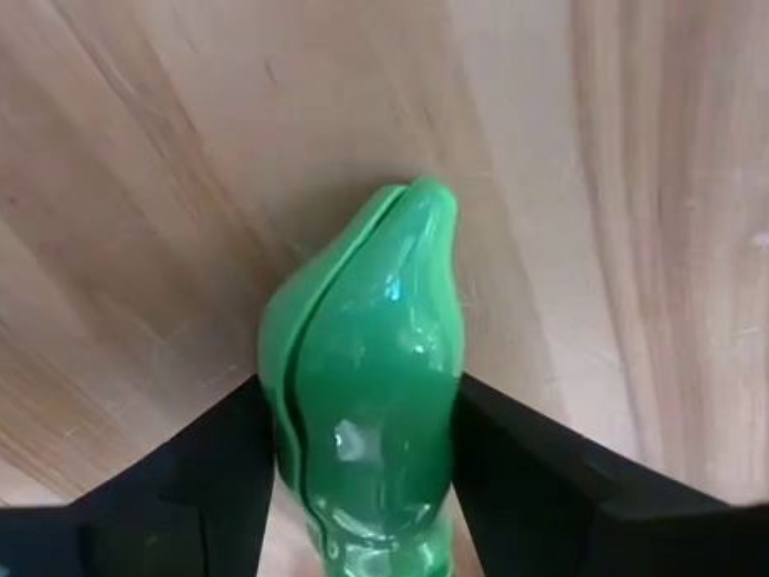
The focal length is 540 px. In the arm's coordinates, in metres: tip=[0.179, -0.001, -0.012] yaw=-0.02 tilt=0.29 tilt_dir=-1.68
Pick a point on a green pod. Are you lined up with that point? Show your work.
Green pod: pixel (366, 367)
Going straight down, the gripper lands at: (364, 395)
Offset right in the picture ≈ -0.002 m
Offset up in the picture ≈ 0.023 m
Picture right, in the arm's axes = (cos(yaw), sin(yaw)) = (cos(-0.02), sin(-0.02)) = (1.000, -0.020)
Picture up, in the arm's axes = (-sin(yaw), cos(yaw)) = (0.020, 1.000)
Move = offset right * picture right + offset up * picture up = -0.002 * (1.000, -0.020) + 0.023 * (0.020, 1.000) = (-0.002, 0.023) m
New position = tip + move = (0.179, -0.001) + (-0.002, 0.023) = (0.177, 0.022) m
Distance to move = sqrt((-0.002)^2 + 0.023^2) = 0.023 m
Lined up (within 0.02 m)? 0.023 >= 0.02, so no
